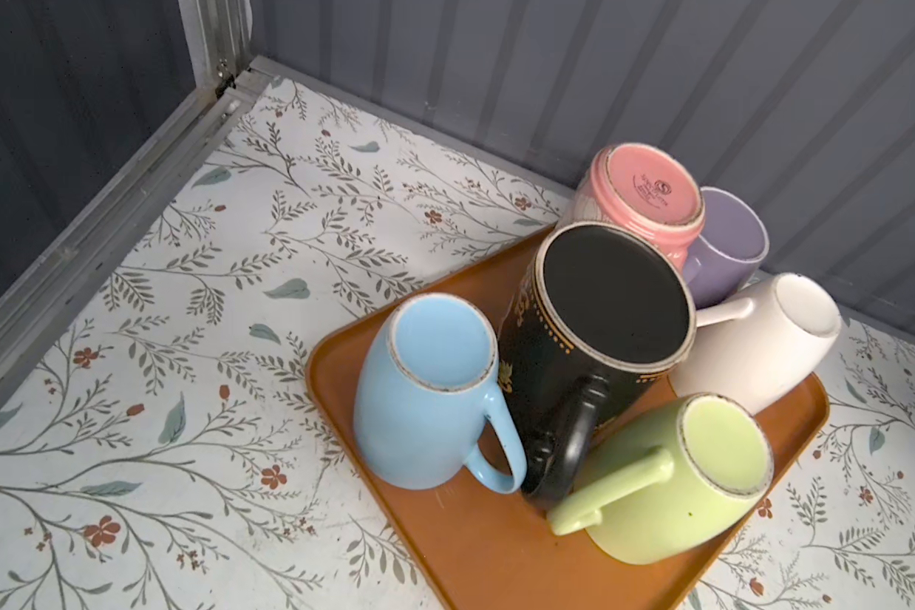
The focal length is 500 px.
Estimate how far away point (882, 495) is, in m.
0.419
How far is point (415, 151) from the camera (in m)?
0.471
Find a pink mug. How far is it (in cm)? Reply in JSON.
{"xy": [639, 194], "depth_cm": 33.4}
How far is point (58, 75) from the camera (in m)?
0.349
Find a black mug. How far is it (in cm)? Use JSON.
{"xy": [600, 323], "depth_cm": 27.5}
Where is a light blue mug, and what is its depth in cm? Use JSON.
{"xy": [427, 390], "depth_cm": 23.9}
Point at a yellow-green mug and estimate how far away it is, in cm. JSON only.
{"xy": [678, 474], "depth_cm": 26.1}
